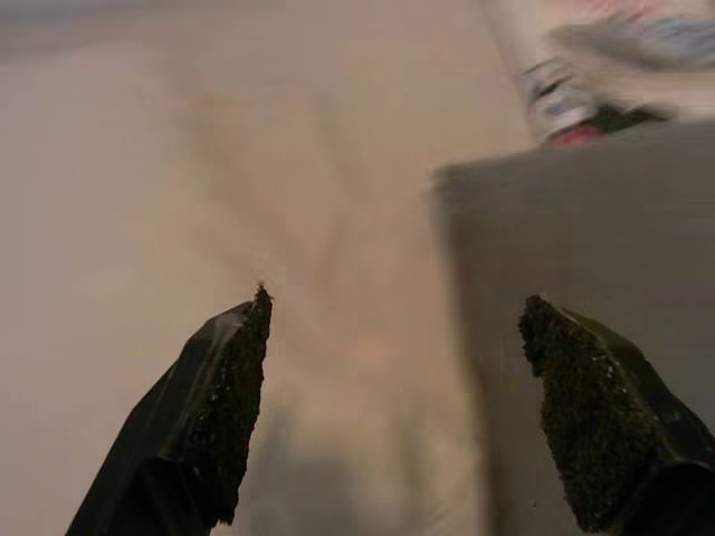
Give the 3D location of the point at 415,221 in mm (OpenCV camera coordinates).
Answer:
(59, -46, 476)

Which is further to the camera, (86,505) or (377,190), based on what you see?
(377,190)

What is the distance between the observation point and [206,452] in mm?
72

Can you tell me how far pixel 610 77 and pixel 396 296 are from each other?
0.36 metres

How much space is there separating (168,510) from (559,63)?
2.033 ft

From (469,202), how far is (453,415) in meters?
0.18

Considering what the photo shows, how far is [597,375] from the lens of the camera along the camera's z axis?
82mm

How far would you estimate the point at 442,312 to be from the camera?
41.3 cm

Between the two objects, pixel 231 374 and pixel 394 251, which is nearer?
pixel 231 374

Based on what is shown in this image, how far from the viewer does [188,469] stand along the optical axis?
6.8 cm

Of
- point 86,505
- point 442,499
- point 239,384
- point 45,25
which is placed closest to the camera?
point 86,505

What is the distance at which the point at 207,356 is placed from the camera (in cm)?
8.2

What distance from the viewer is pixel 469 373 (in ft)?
1.24

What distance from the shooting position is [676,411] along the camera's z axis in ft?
0.24

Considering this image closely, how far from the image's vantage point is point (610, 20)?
57.6 centimetres

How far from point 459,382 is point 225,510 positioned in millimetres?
320

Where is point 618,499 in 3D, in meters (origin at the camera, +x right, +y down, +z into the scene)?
(0.043, 0.039, 0.074)

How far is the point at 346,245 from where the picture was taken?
0.47 m

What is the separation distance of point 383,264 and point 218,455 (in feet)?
1.24

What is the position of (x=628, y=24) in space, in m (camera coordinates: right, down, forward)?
(0.340, -0.305, 0.566)

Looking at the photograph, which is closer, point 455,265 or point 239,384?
point 239,384

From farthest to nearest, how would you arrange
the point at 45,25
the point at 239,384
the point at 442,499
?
1. the point at 45,25
2. the point at 442,499
3. the point at 239,384

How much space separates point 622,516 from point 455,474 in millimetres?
286
